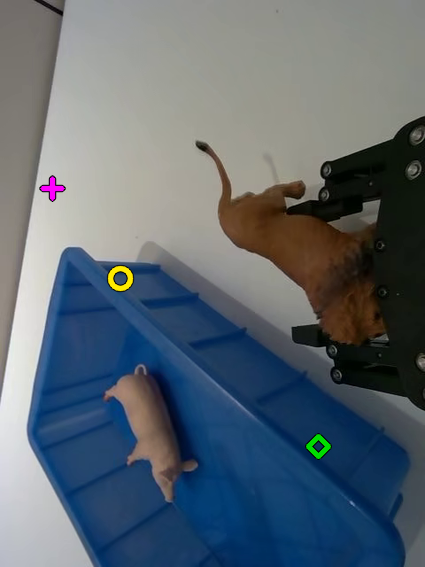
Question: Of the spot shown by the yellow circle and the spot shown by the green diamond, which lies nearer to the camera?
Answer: The spot shown by the green diamond, by the look of it.

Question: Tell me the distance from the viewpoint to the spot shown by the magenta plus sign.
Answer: That's 15.7in.

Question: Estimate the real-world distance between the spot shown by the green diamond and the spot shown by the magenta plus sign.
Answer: 15.1in

